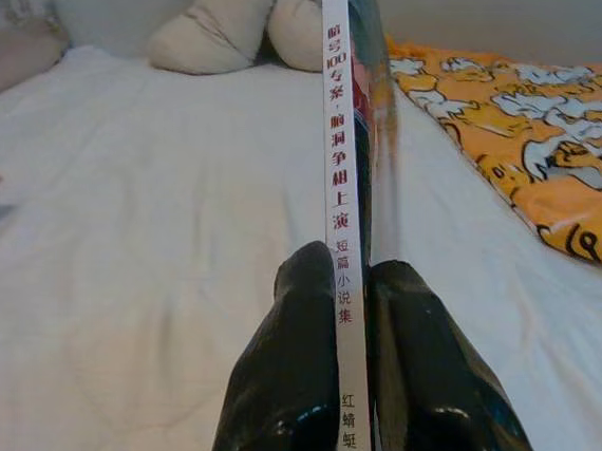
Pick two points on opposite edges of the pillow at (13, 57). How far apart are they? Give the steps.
Real size ≈ 10.7 cm
Edges: (0, 31), (25, 79)
Size in the image = sqrt((25 - 0)^2 + (79 - 31)^2) = 54 px
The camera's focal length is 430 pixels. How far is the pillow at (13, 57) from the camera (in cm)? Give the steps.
Distance = focal length * real size / size in the image = 430 * 10.7 / 54 = 85.2 cm
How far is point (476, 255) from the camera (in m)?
0.421
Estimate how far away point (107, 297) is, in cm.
34.2
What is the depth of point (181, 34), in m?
0.892
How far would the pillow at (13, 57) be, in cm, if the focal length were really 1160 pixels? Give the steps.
Distance = focal length * real size / size in the image = 1160 * 10.7 / 54 = 229.9 cm
